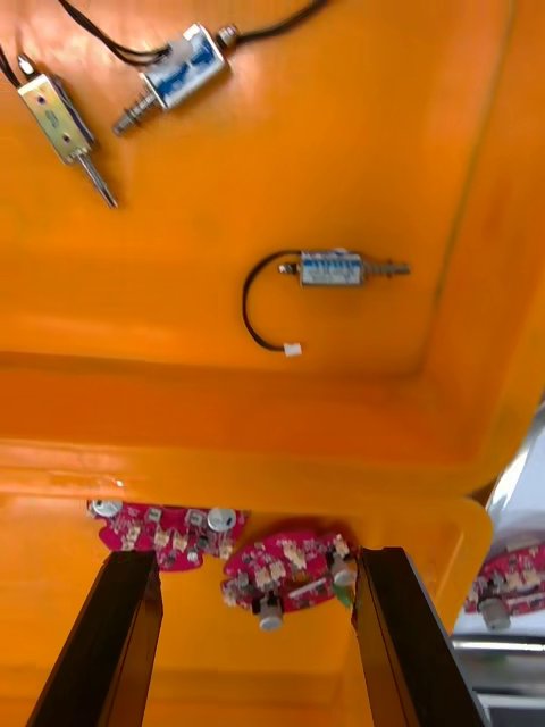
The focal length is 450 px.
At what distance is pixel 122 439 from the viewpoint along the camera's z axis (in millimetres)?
184

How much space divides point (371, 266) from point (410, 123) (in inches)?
2.45

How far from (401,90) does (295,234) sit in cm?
7.3

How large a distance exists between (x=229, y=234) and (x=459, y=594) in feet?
0.69

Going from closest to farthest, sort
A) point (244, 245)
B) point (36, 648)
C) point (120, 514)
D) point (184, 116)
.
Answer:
point (184, 116)
point (244, 245)
point (120, 514)
point (36, 648)

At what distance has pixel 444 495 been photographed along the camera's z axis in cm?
19.2

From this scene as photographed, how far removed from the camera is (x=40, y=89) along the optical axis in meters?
0.17

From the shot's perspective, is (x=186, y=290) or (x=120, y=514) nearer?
(x=186, y=290)

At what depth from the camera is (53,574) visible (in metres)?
0.29

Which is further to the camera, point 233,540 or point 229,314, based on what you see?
point 233,540

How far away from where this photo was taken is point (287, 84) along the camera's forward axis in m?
0.18

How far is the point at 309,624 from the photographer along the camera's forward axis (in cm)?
32.3

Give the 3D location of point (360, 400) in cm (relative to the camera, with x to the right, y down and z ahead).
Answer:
(5.2, 2.5, 23.7)

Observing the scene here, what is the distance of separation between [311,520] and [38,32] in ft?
0.92

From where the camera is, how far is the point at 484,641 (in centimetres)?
32.9

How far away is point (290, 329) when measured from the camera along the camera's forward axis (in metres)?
0.23

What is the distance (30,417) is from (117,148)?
4.82 inches

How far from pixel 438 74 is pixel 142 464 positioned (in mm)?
202

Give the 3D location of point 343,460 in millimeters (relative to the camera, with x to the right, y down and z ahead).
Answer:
(35, 46, 189)

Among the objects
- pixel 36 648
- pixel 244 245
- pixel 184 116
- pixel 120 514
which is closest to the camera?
pixel 184 116

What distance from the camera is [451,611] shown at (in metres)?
0.23

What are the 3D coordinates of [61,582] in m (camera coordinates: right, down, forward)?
(-0.133, 0.153, 0.294)

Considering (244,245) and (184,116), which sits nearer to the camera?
(184,116)
